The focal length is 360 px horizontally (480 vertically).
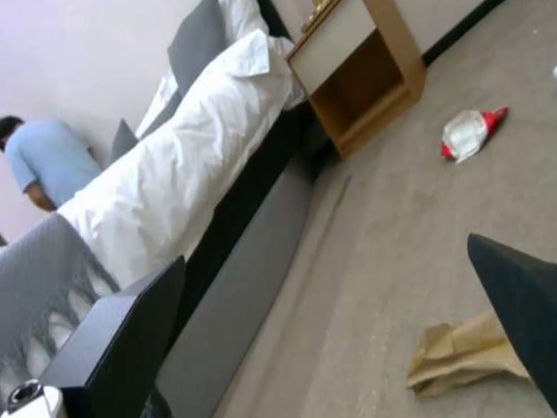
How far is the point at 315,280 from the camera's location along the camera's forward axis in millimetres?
1019

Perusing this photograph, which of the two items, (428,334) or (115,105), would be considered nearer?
(428,334)

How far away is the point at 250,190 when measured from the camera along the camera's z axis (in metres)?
1.29

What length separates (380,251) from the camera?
846 mm

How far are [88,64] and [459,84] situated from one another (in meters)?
2.21

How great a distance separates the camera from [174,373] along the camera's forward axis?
90.4 cm

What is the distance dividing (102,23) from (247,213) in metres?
1.58

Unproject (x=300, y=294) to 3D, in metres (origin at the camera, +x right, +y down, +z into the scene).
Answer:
(0.065, 0.188, 1.037)

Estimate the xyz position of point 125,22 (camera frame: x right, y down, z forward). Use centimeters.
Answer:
(-89.3, -81.7, 213.9)

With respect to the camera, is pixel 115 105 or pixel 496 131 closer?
pixel 496 131

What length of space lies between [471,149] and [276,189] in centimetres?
72.3

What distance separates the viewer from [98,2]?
2.14m

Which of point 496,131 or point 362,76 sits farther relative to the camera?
point 362,76

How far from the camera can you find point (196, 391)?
36.59 inches

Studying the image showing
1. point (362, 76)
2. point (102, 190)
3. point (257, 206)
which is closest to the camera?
point (102, 190)

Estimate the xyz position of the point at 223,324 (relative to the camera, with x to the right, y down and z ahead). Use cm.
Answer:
(-15.5, 24.6, 101.8)

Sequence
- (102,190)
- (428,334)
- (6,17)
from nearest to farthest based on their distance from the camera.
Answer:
(428,334) → (102,190) → (6,17)

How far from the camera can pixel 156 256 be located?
89.3 centimetres

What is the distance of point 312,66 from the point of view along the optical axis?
151.0 centimetres

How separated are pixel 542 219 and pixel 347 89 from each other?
53.60 inches

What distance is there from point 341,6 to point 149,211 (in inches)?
36.66

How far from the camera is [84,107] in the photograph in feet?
8.27

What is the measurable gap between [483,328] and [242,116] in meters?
0.99
